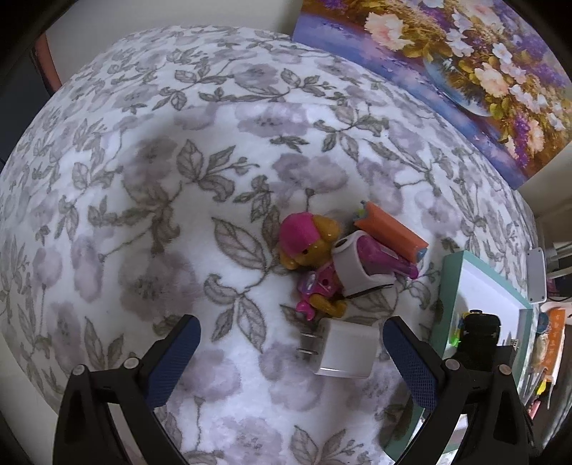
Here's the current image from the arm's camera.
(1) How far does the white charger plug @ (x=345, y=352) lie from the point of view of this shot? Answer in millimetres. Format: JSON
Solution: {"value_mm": 136}
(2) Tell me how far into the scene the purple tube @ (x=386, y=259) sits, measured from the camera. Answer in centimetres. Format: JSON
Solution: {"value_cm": 14.9}
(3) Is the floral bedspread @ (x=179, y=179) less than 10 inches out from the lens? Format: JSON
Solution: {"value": true}
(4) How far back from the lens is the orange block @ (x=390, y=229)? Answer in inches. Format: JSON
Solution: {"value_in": 6.1}
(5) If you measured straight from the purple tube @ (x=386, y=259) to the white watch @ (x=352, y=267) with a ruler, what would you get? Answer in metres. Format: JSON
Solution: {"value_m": 0.032}
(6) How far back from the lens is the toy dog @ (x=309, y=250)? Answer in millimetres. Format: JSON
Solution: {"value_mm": 143}
